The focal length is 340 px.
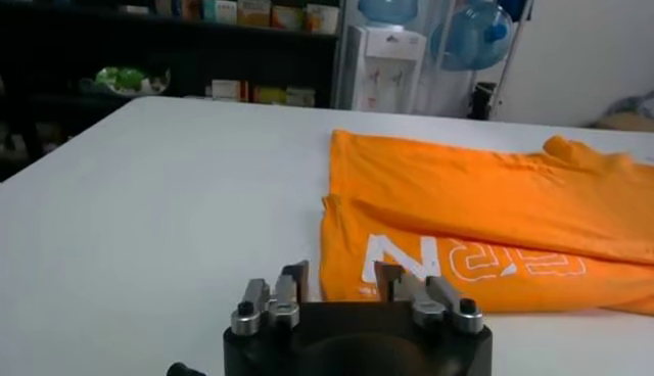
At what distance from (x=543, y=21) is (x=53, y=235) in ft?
7.518

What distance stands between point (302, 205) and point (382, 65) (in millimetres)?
1312

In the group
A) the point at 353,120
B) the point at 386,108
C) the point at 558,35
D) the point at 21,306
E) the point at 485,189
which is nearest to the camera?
the point at 21,306

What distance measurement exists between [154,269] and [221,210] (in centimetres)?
8.4

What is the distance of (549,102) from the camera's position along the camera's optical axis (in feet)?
6.755

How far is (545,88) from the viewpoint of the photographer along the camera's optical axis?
6.594 feet

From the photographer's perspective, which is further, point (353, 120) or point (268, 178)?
point (353, 120)

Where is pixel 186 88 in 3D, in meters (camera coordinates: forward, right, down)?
(1.781, -0.766, -0.547)

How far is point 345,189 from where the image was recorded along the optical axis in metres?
0.365

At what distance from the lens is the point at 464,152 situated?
480 millimetres

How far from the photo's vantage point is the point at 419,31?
1.713 m

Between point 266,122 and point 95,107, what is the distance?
1414mm

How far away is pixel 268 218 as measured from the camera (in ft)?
1.013

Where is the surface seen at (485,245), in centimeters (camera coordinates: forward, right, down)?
(29.8, 13.9, 4.9)

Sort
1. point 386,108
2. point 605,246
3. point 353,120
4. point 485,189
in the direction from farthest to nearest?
point 386,108
point 353,120
point 485,189
point 605,246

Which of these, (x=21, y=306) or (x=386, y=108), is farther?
(x=386, y=108)

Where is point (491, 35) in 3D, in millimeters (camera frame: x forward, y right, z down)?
(1378, 666, -645)

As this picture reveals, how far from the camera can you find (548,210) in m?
0.370

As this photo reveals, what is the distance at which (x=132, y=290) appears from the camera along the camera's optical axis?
0.728 ft

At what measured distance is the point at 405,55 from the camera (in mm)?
1459

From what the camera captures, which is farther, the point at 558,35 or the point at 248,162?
the point at 558,35

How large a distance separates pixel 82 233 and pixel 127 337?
12.0cm

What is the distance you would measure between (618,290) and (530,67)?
208.7 cm
